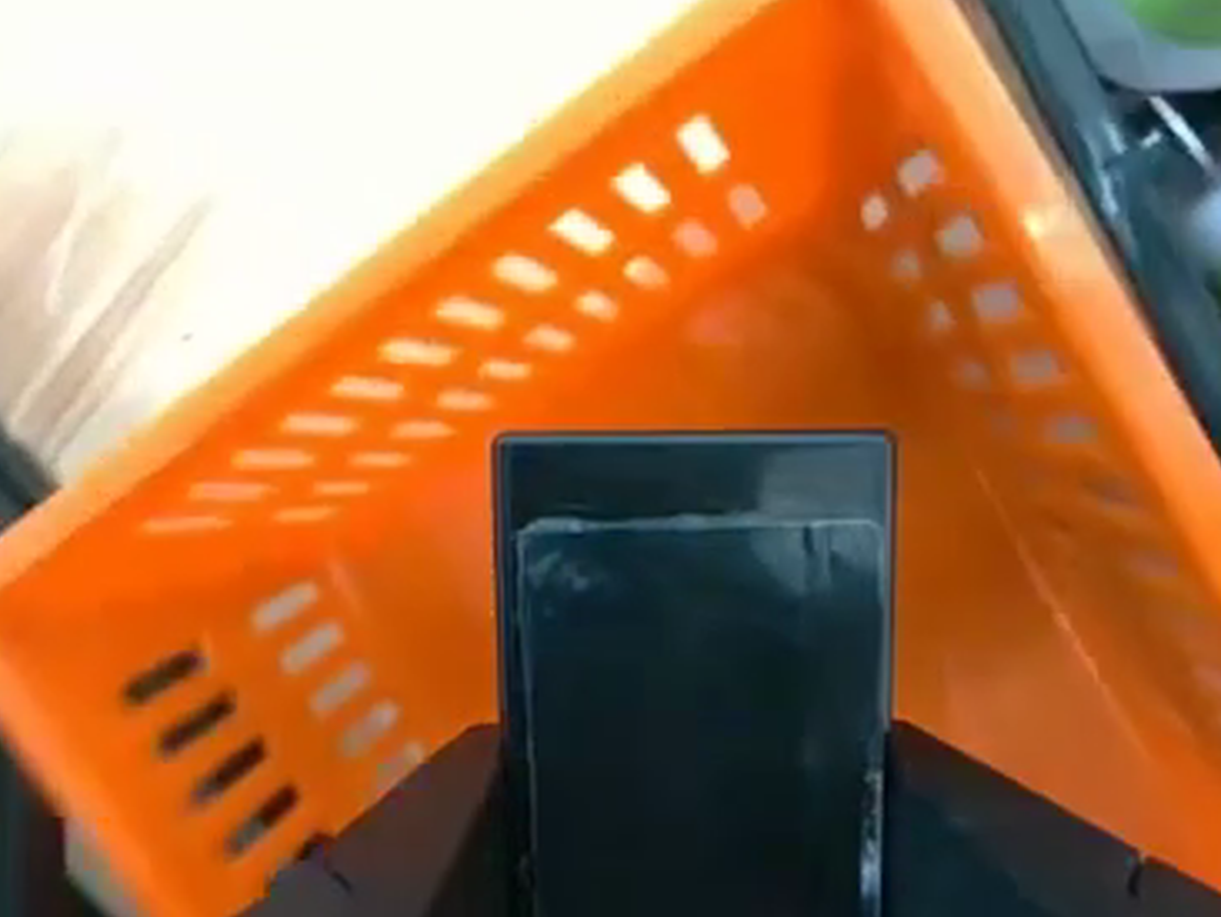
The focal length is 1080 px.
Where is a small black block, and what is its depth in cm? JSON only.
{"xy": [688, 765], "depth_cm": 9.2}
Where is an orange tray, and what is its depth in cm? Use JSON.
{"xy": [358, 465], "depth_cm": 14.0}
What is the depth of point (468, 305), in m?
0.111
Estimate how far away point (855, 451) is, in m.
0.092
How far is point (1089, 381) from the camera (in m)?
0.089
